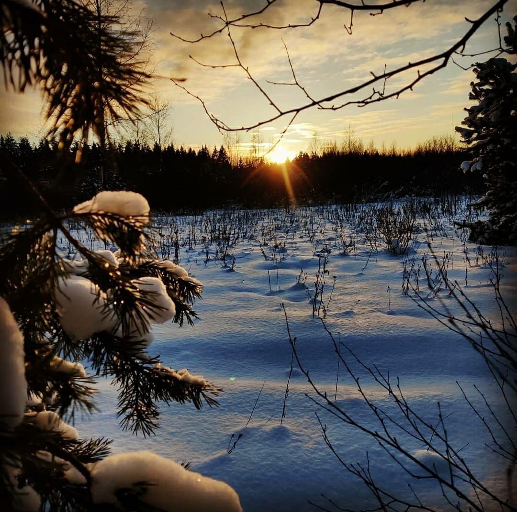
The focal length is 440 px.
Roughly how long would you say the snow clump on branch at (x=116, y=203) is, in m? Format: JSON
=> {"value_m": 0.115}
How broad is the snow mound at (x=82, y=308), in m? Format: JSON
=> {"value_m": 0.099}
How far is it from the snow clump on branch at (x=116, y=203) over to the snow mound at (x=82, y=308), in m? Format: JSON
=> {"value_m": 0.170}
